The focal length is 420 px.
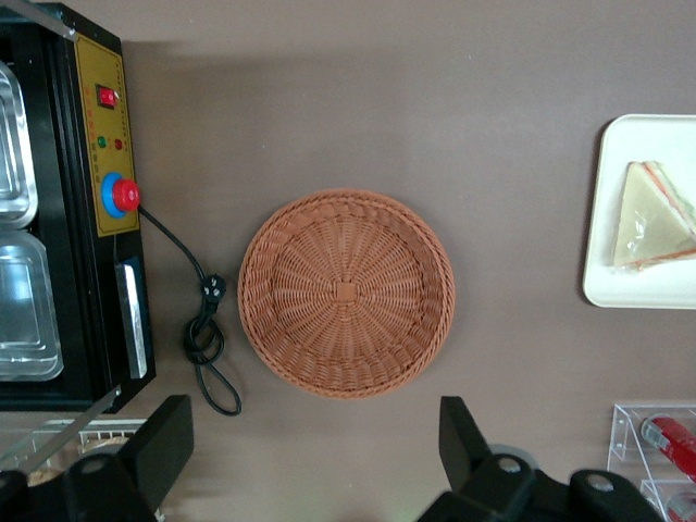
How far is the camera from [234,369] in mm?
657

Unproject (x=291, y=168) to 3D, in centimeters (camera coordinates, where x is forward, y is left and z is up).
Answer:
(59.2, 8.3, 13.9)

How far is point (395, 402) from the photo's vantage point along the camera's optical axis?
0.66 metres

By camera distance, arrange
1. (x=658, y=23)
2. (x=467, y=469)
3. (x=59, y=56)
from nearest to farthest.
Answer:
1. (x=467, y=469)
2. (x=59, y=56)
3. (x=658, y=23)

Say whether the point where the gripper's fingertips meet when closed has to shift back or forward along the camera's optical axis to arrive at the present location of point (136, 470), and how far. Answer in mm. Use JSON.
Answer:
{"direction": "back", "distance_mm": 52}

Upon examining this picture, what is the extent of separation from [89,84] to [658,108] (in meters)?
0.72

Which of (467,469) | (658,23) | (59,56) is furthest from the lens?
(658,23)

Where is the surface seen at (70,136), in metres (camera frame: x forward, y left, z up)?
(0.466, 0.312, 0.145)

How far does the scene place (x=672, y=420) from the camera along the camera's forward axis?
0.63 metres

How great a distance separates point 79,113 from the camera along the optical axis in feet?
1.54

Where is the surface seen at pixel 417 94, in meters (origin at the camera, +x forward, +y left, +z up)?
(0.568, -0.089, 0.233)

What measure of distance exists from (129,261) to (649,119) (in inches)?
28.42

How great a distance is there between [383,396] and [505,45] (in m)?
0.53

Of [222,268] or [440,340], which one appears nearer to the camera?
[440,340]

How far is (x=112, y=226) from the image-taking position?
0.53 m

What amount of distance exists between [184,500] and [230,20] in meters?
0.75

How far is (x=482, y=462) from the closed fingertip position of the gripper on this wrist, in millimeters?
72

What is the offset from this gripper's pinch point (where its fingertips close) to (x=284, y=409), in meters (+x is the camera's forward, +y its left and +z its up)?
(0.505, 0.094, -0.174)

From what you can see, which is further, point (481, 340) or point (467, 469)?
point (481, 340)

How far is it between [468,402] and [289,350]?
28.9cm

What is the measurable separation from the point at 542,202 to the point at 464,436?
54.5 cm

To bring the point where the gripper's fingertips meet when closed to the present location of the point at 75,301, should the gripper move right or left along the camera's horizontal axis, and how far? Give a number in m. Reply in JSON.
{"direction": "left", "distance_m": 0.311}

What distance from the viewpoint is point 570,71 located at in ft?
1.82

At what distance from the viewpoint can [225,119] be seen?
58.3cm

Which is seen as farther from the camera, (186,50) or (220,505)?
(220,505)

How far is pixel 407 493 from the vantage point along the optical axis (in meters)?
0.69

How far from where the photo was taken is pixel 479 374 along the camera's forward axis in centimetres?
64.5
